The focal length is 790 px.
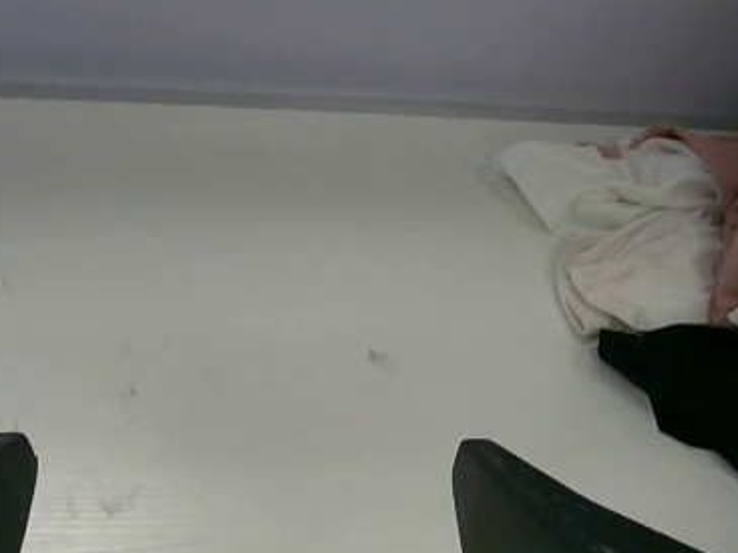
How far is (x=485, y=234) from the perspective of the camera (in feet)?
2.389

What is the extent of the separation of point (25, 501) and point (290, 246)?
20.89 inches

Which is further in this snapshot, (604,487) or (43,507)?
(604,487)

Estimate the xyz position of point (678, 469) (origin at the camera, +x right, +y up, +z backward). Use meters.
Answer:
(0.245, -0.154, -0.644)

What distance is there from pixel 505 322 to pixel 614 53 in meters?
0.302

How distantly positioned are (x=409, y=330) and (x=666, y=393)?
0.209 m

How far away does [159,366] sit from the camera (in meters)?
0.572

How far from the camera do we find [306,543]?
1.733ft

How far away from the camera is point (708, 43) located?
32.14 inches

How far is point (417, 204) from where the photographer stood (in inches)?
28.60

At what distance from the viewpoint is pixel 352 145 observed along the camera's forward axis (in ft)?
2.448

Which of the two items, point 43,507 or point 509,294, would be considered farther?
point 509,294

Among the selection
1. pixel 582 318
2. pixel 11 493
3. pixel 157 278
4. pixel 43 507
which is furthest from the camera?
pixel 582 318

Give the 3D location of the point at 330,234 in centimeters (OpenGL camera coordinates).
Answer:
(-3.4, 3.5, -68.2)

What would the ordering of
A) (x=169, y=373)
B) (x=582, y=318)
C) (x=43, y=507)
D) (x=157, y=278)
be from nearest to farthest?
(x=43, y=507), (x=169, y=373), (x=157, y=278), (x=582, y=318)

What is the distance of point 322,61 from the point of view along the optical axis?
751 mm

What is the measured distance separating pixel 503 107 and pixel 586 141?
87mm

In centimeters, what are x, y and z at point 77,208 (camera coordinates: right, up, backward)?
(-23.9, 5.7, -63.1)

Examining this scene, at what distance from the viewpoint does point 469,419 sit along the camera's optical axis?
0.618m

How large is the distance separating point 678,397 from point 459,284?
19.4cm

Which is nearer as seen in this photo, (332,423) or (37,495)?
(37,495)

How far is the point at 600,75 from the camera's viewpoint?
32.54 inches

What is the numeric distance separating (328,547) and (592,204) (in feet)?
1.292
